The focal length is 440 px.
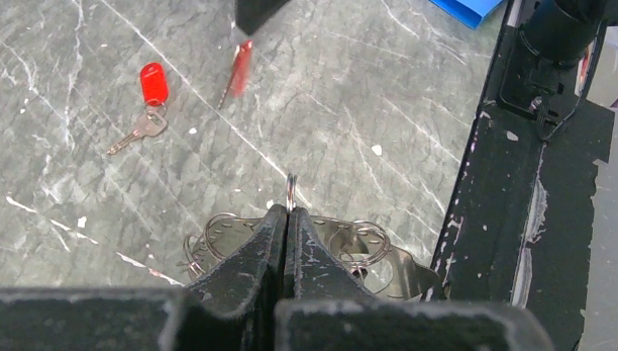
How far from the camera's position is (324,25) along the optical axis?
1.466 feet

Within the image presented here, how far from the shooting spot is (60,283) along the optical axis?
1.005ft

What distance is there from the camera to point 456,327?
33 mm

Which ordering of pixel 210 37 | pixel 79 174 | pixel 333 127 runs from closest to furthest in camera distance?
pixel 79 174 → pixel 333 127 → pixel 210 37

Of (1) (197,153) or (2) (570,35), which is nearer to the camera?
(1) (197,153)

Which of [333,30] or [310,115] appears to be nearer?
[310,115]

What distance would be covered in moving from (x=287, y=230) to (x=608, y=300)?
33.1 centimetres

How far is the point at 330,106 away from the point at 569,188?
8.72 inches

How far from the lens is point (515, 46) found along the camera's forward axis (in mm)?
444

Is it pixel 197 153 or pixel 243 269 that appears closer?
pixel 243 269

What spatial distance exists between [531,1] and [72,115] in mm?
491

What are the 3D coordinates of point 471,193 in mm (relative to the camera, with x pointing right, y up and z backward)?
(138, -15, -370)

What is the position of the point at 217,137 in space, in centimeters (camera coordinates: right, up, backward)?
(-7.8, 3.3, -37.3)

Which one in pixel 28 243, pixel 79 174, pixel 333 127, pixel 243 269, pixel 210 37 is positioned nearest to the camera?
pixel 243 269

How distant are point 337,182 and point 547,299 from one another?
0.601 feet

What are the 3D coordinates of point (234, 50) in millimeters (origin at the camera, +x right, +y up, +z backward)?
(-71, 120, -414)

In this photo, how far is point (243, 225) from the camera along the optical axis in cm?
33.9

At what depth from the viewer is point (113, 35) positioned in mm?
414

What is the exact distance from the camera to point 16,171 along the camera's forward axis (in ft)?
1.12

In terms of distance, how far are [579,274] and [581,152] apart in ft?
0.39

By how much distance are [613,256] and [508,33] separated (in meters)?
0.25

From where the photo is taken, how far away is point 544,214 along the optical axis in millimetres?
365

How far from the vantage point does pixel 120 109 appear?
37.7 cm
